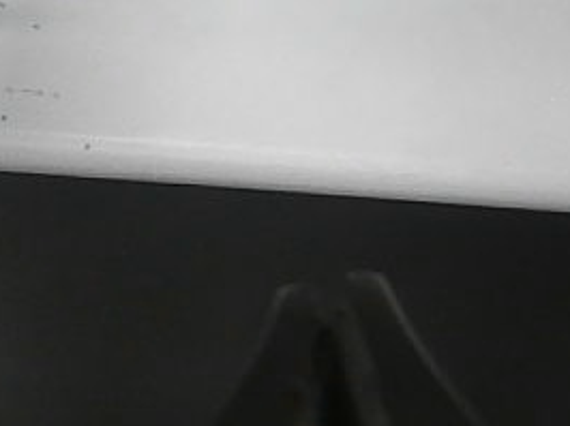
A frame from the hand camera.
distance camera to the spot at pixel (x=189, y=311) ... 109.0cm
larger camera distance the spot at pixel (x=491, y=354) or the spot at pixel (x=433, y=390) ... the spot at pixel (x=491, y=354)
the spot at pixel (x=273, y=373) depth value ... 9.3cm
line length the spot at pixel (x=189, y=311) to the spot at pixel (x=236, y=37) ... 72.8cm
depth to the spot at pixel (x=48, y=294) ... 110.5cm
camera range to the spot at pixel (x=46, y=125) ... 37.6cm
